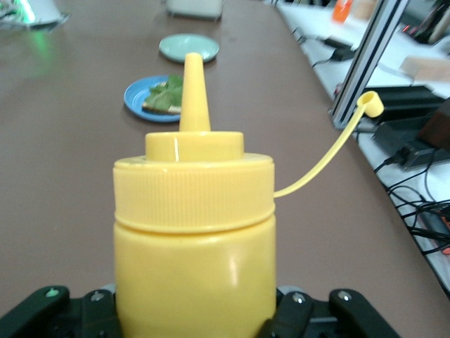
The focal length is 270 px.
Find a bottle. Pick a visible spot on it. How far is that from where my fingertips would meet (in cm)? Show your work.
Where the fingertips would meet: pixel (208, 269), depth ≈ 16.4 cm
Bottle: pixel (194, 225), depth ≈ 8.2 cm
Ahead = object depth − fingertip depth = 8.2 − 16.4 = -8.2 cm
Right of the fingertips ≈ 0.1 cm
Down from the fingertips ≈ -4.3 cm
Distance = √(ahead² + right² + down²) = √((-8.2)² + 0.1² + (-4.3)²) = 9.3 cm
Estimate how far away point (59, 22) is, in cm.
101.2
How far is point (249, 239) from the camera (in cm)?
9.0
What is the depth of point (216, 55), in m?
0.952
